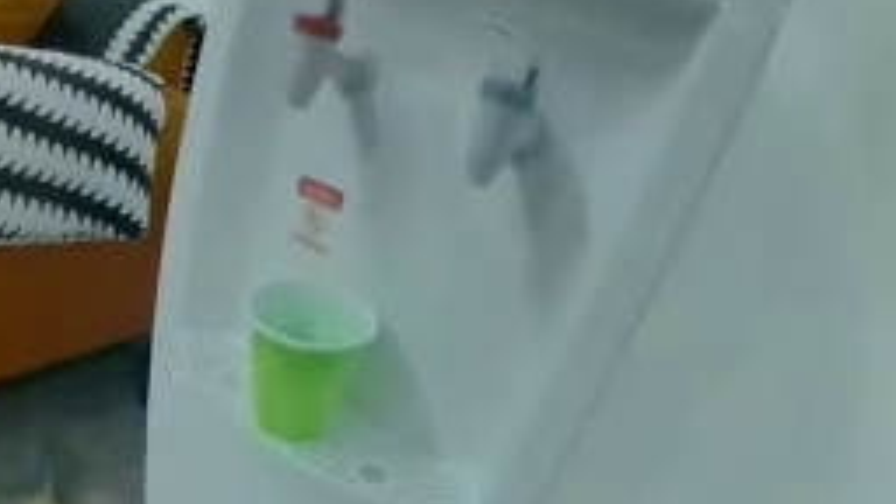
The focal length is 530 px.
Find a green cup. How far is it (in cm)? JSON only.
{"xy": [309, 369], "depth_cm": 25.8}
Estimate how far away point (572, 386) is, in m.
0.257
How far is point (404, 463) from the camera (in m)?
0.315
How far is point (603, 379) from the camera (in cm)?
25.2
